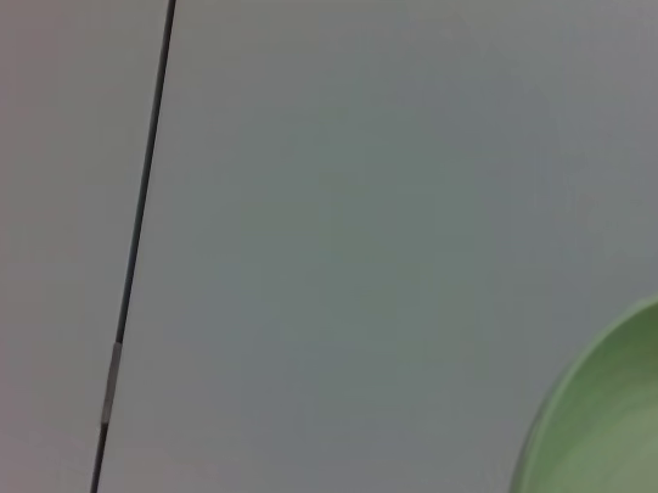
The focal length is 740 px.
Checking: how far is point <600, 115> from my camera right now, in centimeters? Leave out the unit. 45.5
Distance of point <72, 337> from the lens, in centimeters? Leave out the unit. 42.3
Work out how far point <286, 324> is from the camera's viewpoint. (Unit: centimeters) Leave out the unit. 43.3
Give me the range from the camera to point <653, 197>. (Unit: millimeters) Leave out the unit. 453
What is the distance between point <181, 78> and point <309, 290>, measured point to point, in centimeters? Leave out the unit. 14.6
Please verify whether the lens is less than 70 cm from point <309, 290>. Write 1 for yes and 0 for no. 1
